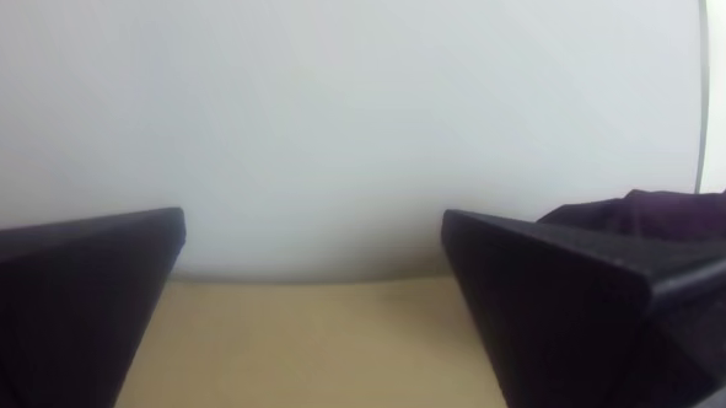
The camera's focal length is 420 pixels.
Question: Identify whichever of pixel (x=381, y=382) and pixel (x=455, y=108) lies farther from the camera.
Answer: Pixel (x=455, y=108)

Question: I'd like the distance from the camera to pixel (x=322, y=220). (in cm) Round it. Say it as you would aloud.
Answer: Seventy-two centimetres

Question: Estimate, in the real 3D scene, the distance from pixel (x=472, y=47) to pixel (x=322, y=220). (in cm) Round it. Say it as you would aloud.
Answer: Thirty-seven centimetres

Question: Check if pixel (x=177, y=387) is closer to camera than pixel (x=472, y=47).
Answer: Yes

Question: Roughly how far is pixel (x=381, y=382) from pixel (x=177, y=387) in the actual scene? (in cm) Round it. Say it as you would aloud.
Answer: Twenty-three centimetres

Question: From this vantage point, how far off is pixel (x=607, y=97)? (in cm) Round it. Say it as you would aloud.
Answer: Sixty centimetres

